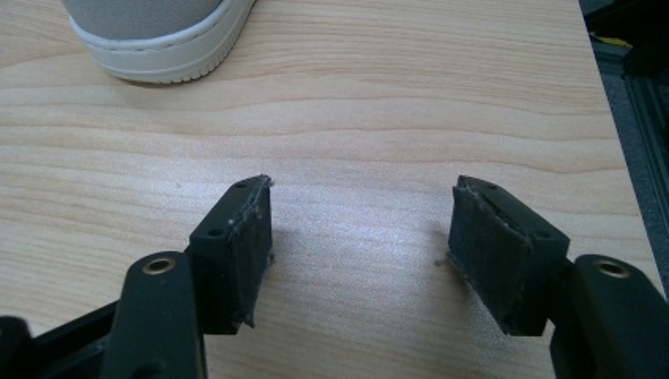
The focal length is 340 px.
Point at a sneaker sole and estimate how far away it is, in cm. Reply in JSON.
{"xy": [172, 59], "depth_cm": 12.6}
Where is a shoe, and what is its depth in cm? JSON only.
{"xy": [158, 41], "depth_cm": 12.0}
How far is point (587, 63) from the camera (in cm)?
14.7
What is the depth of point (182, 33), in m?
0.122
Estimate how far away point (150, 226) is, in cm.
10.9
